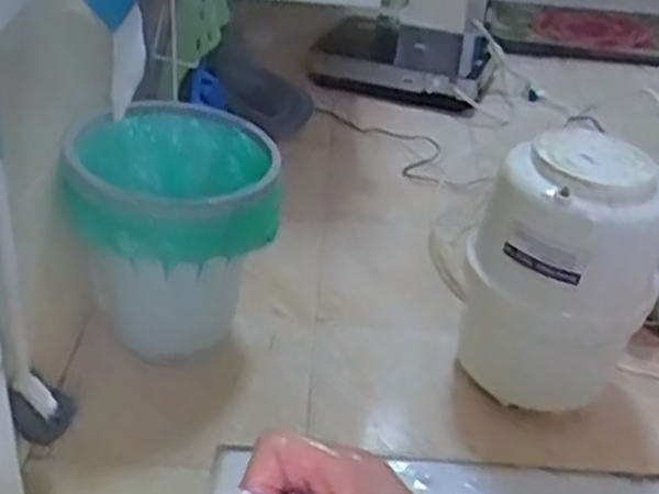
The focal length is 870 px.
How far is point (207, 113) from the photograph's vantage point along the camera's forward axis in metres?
1.17

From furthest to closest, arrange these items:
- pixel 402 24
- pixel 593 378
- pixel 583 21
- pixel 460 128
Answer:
pixel 583 21, pixel 402 24, pixel 460 128, pixel 593 378

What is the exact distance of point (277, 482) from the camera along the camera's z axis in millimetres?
373

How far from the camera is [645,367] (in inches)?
48.36

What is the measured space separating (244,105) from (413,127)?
0.35 meters

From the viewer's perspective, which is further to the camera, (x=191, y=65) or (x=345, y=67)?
(x=345, y=67)

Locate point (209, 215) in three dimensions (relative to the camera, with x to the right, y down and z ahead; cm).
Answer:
(-13.9, -3.6, 100.6)

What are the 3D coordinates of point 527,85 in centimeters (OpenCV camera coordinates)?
(46.0, -37.6, 199.8)

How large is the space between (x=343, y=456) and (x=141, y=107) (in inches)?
34.55

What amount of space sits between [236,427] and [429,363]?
27.6cm

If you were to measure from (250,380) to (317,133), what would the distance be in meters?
0.61

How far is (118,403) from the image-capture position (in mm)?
1105

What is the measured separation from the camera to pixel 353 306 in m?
1.33

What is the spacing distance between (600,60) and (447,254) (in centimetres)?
112.9

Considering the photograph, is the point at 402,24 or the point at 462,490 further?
the point at 402,24

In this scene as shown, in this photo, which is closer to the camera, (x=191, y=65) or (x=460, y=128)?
(x=191, y=65)

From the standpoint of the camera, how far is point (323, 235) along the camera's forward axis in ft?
4.82

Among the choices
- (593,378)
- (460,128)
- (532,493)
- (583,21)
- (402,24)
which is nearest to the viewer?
(532,493)

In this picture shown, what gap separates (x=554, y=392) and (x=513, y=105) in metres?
0.89

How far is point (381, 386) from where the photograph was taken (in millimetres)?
1156

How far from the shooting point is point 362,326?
51.68 inches

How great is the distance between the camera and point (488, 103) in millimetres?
1846

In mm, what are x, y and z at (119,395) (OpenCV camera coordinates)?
(-267, 189, 1107)
